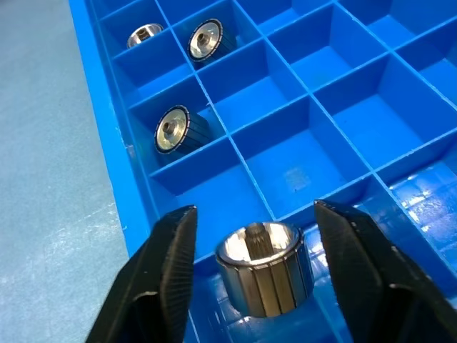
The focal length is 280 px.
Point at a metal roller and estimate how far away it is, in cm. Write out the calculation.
Location: (266, 275)
Edges: (223, 280), (307, 259)
Size in the image = √((307 − 223)² + (280 − 259)²) = 87 px
Real size ≈ 3.3 cm
Depth = focal length × real size / size in the image = 280 × 3.3 / 87 = 10.6 cm
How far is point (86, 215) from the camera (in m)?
0.236
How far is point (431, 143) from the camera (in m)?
0.138
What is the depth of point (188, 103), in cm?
20.6
